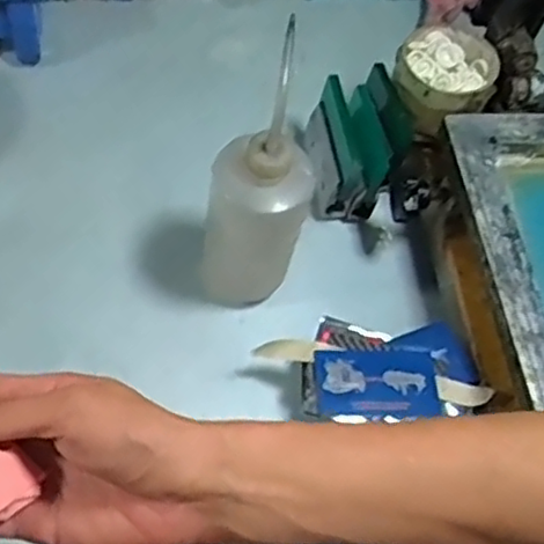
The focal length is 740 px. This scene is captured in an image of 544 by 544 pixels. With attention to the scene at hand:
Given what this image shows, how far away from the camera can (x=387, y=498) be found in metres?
0.361

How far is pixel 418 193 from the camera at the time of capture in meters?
0.605

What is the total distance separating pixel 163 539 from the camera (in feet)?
1.173

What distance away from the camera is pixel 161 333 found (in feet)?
2.040

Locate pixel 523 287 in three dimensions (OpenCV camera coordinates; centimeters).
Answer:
(17.2, 1.0, 53.3)

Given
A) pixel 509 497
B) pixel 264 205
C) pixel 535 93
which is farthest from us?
pixel 535 93

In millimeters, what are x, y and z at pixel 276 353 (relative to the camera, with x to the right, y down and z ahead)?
(2, 62, 573)

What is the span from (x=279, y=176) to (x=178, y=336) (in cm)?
18.4

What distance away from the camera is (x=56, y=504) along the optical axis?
371mm

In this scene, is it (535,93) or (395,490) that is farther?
(535,93)

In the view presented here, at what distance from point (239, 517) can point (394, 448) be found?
0.082 m

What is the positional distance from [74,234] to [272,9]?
0.355 m

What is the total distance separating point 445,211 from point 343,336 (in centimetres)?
15.3

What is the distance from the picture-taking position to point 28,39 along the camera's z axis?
0.700 metres

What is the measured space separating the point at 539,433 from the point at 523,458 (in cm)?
1.8

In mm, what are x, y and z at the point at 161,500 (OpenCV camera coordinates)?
(-53, 108, 355)

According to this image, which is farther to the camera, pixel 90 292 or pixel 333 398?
pixel 90 292

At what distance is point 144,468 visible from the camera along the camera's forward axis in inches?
13.56

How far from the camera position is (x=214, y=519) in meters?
0.357

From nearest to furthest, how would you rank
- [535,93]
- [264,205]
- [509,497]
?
1. [509,497]
2. [264,205]
3. [535,93]

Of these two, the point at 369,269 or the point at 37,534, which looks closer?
the point at 37,534

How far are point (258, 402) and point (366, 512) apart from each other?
245 mm

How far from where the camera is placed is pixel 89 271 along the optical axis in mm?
640
